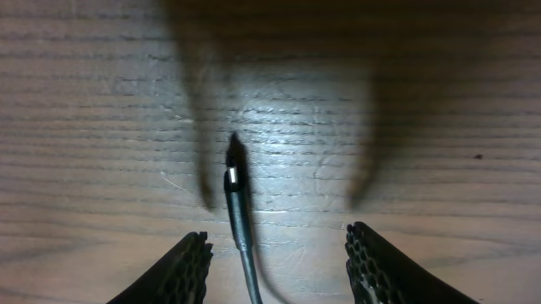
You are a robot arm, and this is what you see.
Prompt: Tell me the distance from the viewpoint to the surface at (x=223, y=90). Tell me briefly.
Response: Maybe 70 mm.

Prompt: What's the camera's distance to the surface at (x=418, y=18)? Tell me briefly.
Response: Close to 58 mm.

Prompt: Along the viewing direction, how far away is the surface at (x=44, y=158)? Tell me briefly.
Response: The depth is 86 mm.

Prompt: I need the depth offset of the surface at (x=486, y=207) relative to the surface at (x=193, y=32), please. Tell me briefly.
Response: Close to 36 mm.

Prompt: Depth estimate for the surface at (x=474, y=73), please. Tell me briefly.
Response: It's 66 mm away.

